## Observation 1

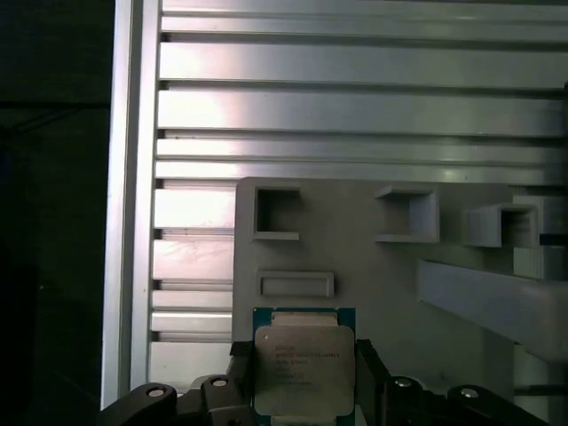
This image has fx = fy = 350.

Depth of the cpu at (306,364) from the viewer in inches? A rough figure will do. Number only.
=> 6
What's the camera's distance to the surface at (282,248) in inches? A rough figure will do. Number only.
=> 11
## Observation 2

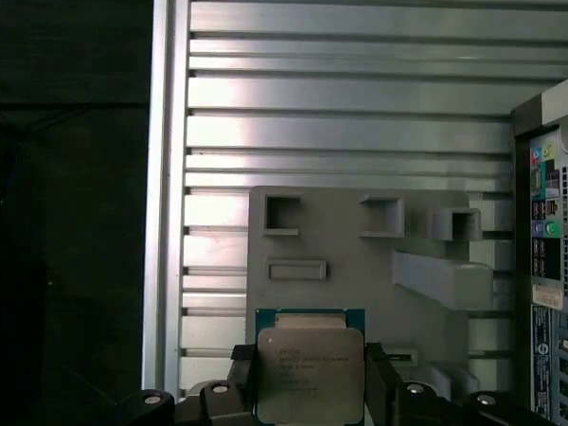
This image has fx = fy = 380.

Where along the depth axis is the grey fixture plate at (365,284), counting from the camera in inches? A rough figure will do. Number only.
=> 14
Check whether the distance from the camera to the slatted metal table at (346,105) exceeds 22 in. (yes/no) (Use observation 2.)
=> no
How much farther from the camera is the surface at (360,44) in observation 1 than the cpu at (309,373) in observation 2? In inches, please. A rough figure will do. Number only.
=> 5
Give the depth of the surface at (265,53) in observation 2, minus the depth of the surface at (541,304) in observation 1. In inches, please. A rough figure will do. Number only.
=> 10
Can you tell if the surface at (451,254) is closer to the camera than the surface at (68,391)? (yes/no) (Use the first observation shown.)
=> yes
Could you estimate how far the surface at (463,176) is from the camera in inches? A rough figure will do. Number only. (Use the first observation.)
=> 11
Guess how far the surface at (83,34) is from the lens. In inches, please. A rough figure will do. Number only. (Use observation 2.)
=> 49
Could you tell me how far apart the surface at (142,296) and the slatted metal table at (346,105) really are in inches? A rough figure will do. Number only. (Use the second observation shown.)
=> 41
